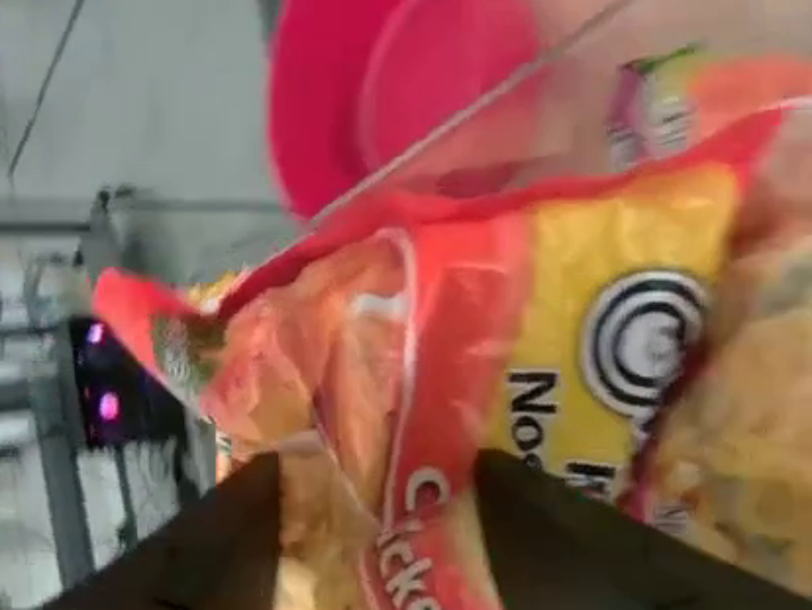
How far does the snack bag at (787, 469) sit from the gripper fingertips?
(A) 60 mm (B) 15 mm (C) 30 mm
A

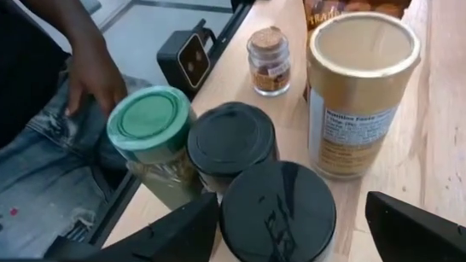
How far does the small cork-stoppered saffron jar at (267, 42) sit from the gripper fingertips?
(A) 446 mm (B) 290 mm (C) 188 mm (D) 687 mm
C

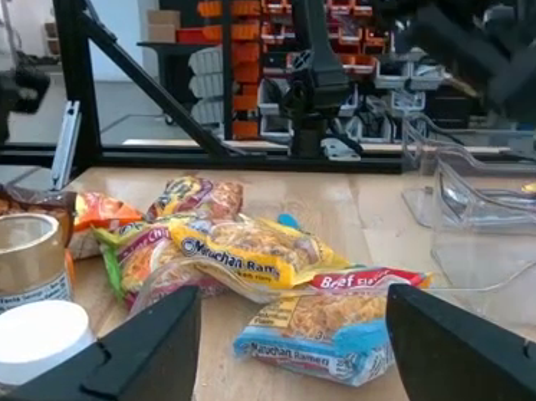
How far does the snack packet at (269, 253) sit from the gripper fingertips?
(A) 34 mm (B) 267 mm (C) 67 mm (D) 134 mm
B

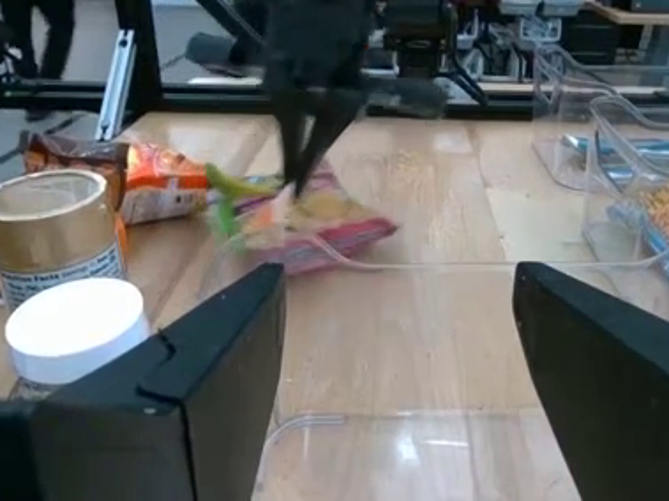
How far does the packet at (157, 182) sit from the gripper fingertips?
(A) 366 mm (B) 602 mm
A

